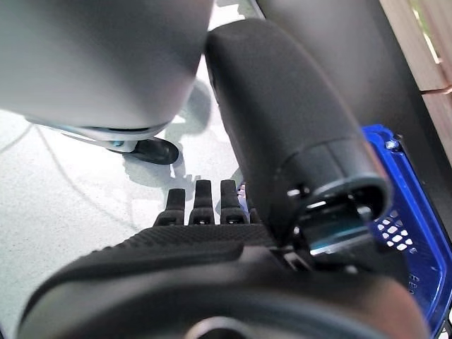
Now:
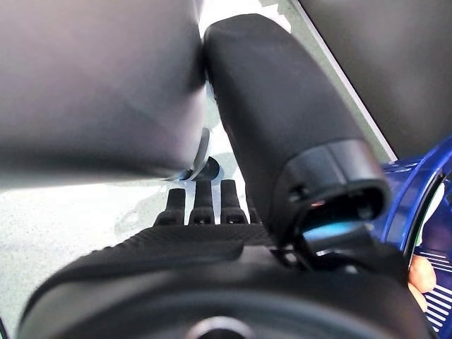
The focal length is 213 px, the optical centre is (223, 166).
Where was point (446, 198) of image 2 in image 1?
hidden
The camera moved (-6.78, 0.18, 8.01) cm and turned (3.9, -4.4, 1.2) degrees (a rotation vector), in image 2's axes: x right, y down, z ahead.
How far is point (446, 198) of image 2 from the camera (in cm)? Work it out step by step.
Match in image 1: hidden, so can't triangulate
Estimated depth ~ 35.0 cm
